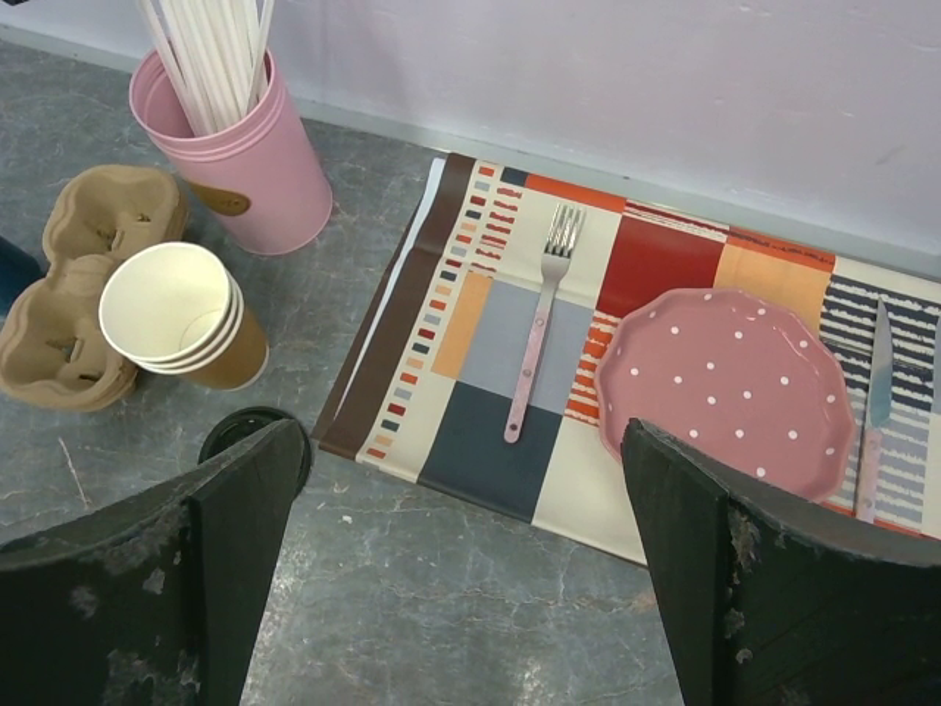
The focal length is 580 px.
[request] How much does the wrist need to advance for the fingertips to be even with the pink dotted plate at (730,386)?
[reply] ~196 millimetres.
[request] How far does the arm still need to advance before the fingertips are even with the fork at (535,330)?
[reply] ~248 millimetres.
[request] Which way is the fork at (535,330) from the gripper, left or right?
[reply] Right.
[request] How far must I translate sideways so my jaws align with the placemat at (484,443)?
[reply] Right 16 millimetres.
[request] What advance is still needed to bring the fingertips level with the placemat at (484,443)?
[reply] ~163 millimetres.
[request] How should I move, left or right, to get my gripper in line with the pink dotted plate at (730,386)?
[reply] Right.
